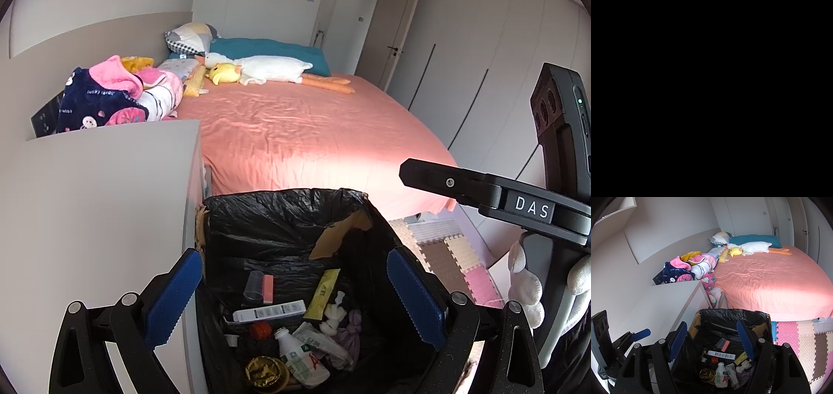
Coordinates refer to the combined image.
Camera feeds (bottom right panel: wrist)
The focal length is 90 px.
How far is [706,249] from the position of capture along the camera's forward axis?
149.8cm

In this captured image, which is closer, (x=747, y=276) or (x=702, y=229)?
(x=747, y=276)

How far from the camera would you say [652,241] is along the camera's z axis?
0.584 m

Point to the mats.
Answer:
(806, 341)

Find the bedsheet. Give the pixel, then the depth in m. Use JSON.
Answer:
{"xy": [772, 279], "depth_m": 0.717}

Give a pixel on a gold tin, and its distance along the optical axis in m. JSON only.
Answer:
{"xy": [706, 376], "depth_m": 0.323}

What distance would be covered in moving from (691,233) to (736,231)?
1.776 m

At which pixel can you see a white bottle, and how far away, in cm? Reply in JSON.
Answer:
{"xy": [721, 374], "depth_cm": 32.9}

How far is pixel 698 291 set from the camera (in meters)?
0.436

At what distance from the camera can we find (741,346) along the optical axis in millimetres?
430

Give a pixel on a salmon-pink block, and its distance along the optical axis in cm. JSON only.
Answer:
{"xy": [725, 346], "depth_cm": 45.1}

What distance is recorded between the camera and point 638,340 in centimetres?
14.8

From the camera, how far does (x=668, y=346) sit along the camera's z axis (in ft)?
0.227

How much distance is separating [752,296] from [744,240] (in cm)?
121.9

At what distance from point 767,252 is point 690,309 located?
1.434 m

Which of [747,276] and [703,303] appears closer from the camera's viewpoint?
[703,303]

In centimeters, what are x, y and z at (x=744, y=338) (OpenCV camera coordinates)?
(3.2, 3.9, 8.3)

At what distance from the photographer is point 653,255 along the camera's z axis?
2.044ft

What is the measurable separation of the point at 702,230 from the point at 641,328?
1716mm

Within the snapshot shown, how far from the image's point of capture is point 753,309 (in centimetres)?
81.6

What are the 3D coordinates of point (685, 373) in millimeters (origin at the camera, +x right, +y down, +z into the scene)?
(-111, 304, 279)

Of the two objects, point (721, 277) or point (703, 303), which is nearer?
point (703, 303)

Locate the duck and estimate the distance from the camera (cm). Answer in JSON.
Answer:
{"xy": [735, 251], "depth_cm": 124.3}
